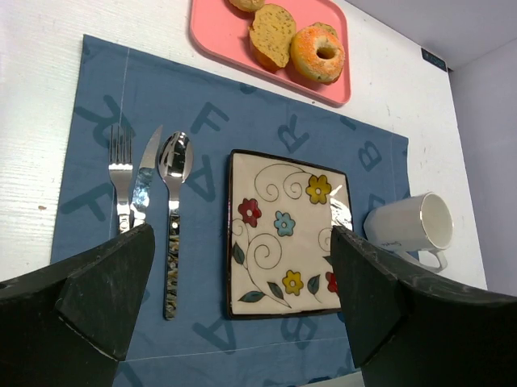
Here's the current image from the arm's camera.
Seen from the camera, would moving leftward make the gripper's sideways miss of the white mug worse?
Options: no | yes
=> yes
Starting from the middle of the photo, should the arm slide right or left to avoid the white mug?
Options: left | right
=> left
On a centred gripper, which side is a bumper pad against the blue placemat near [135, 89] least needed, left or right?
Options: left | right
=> right
